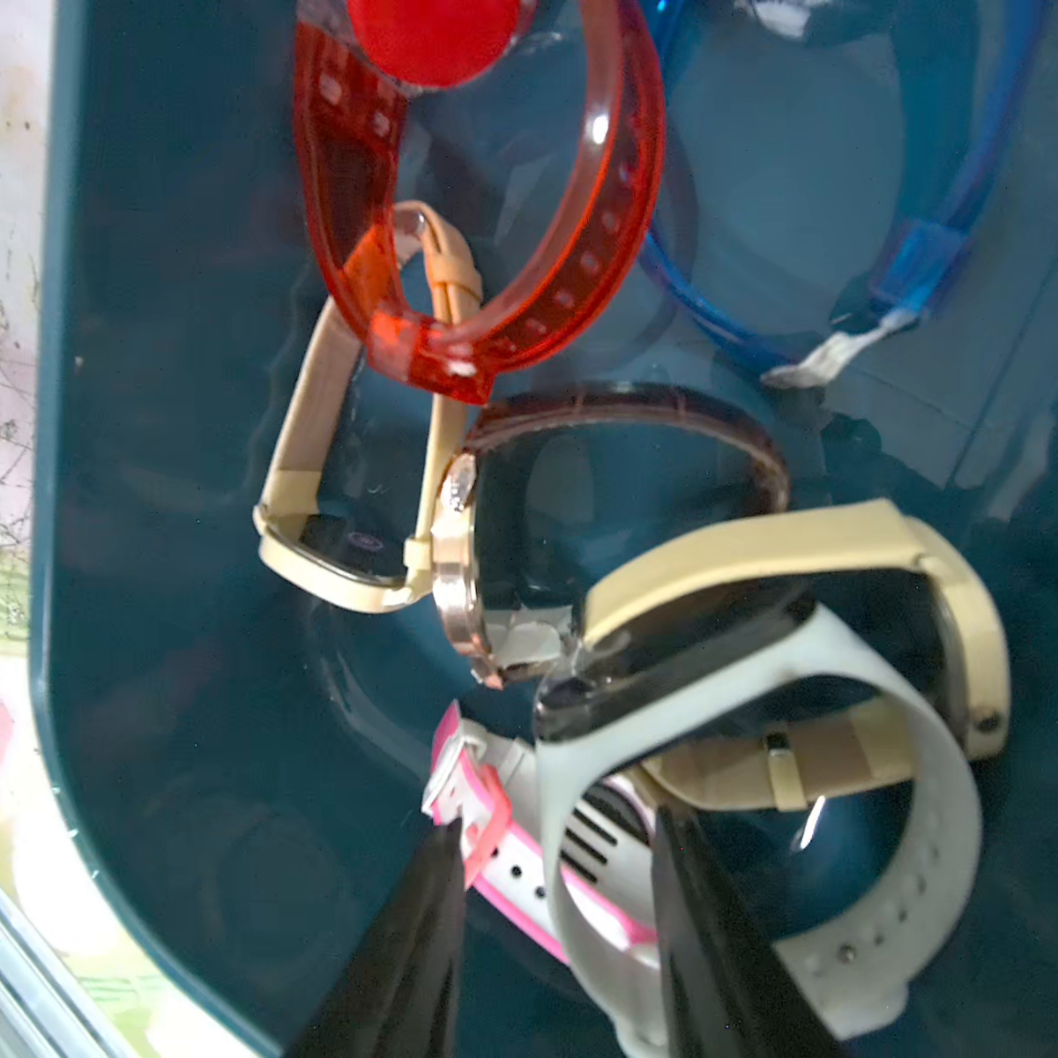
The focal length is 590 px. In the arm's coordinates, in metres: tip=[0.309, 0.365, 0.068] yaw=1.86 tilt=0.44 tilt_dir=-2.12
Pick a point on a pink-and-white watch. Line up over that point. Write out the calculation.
Pink-and-white watch: at (511, 861)
Where the gripper would land: (555, 856)
Gap right in the picture: about -0.013 m
Gap up in the picture: about -0.011 m
Picture right, in the arm's axes = (cos(yaw), sin(yaw)) = (cos(1.86), sin(1.86)) = (-0.285, 0.958)
Picture up, in the arm's axes = (-sin(yaw), cos(yaw)) = (-0.958, -0.285)
Move = gap right * picture right + gap up * picture up = -0.013 * (-0.285, 0.958) + (-0.011) * (-0.958, -0.285) = (0.014, -0.009) m
Goal = tip + move = (0.309, 0.365) + (0.014, -0.009) = (0.323, 0.356) m
Length of the move = sqrt(0.014^2 + (-0.009)^2) = 0.017 m
Lined up already (within 0.02 m)? 0.017 < 0.02, so yes
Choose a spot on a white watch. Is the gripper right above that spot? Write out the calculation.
White watch: at (851, 963)
Where the gripper would land: (555, 856)
Gap right in the picture: about 0.046 m
Gap up in the picture: about -0.017 m
Picture right, in the arm's axes = (cos(yaw), sin(yaw)) = (cos(1.86), sin(1.86)) = (-0.285, 0.958)
Picture up, in the arm's axes = (-sin(yaw), cos(yaw)) = (-0.958, -0.285)
Move = gap right * picture right + gap up * picture up = 0.046 * (-0.285, 0.958) + (-0.017) * (-0.958, -0.285) = (0.003, 0.049) m
Goal = tip + move = (0.309, 0.365) + (0.003, 0.049) = (0.312, 0.414) m
Length of the move = sqrt(0.003^2 + 0.049^2) = 0.049 m
Lined up (within 0.02 m)? 0.049 >= 0.02, so no
